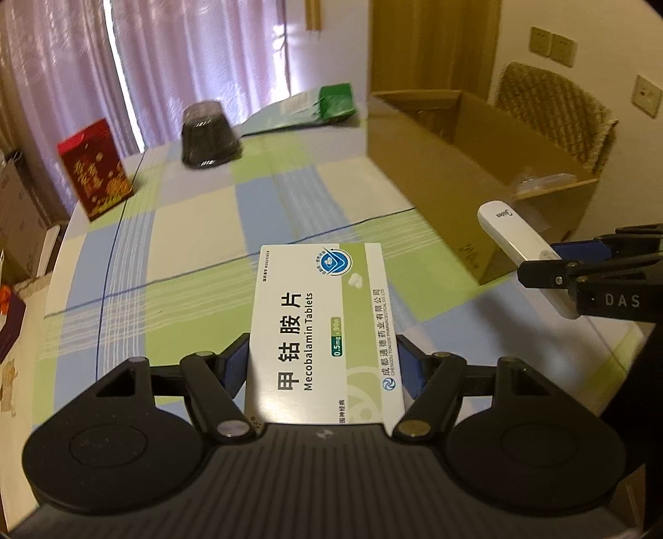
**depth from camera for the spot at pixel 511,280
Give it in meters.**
Approximately 0.34m.

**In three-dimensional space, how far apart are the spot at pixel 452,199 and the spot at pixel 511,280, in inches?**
Approximately 5in.

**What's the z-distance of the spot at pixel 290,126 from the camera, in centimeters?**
Approximately 65cm.

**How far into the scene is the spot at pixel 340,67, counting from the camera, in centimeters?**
Approximately 85cm.

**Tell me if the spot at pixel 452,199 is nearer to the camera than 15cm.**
Nope.

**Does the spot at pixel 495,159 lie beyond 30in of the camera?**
Nope.

